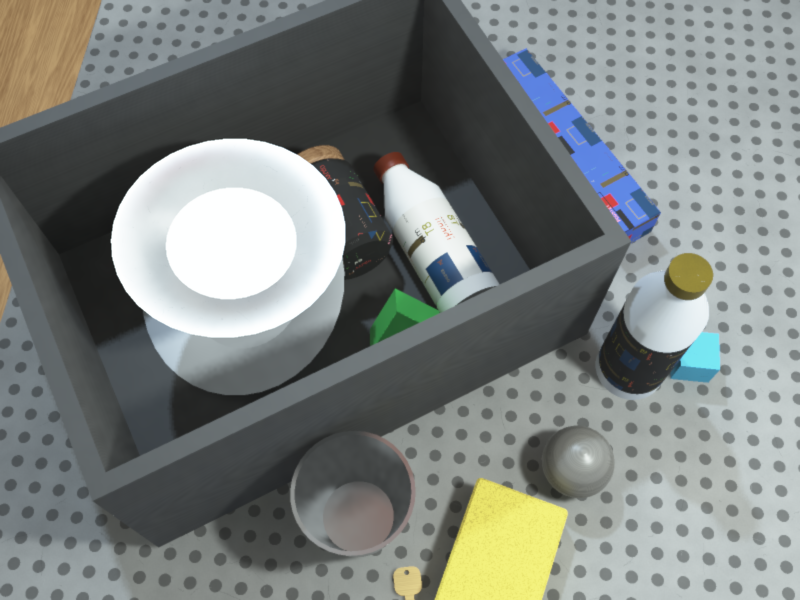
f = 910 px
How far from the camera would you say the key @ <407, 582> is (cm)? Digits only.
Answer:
70.6
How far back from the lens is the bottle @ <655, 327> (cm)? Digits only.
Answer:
65.1
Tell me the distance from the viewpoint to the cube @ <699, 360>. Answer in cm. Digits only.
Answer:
75.2
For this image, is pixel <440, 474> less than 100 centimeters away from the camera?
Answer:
yes
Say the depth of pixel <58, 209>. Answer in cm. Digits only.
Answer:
77.5
